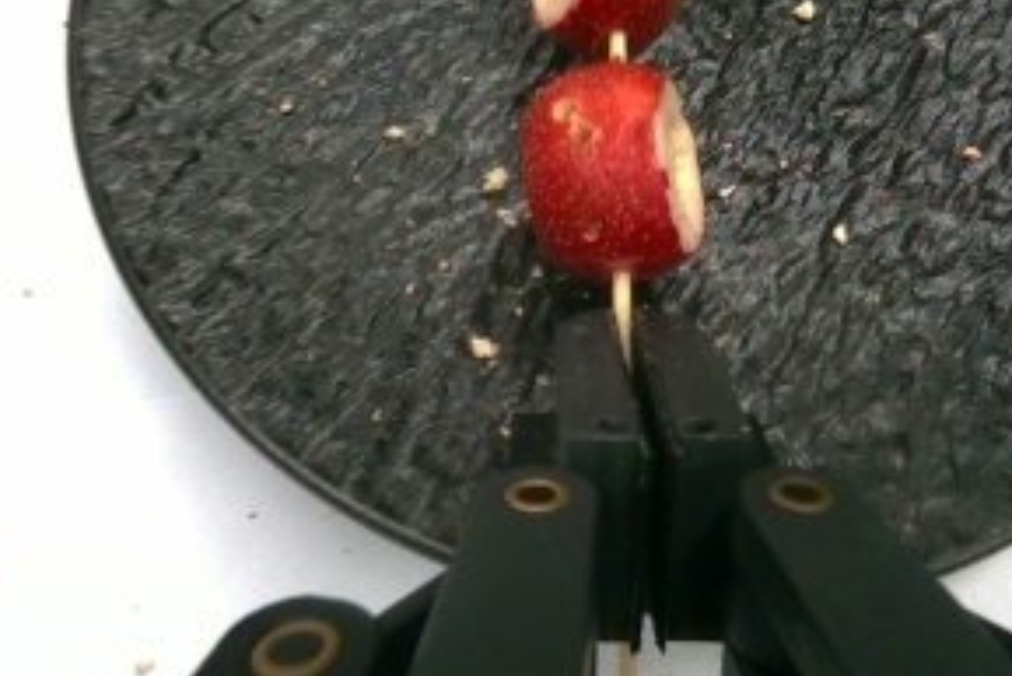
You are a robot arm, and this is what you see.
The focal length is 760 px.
The real width of the red fruit at (611, 173) is roughly 0.022 m.
A string stretched from the red fruit at (611, 173) to the black textured plate at (964, 352) would measure 0.073 m.
The nearer to the camera, of the red fruit at (611, 173) and the black textured plate, is the red fruit.
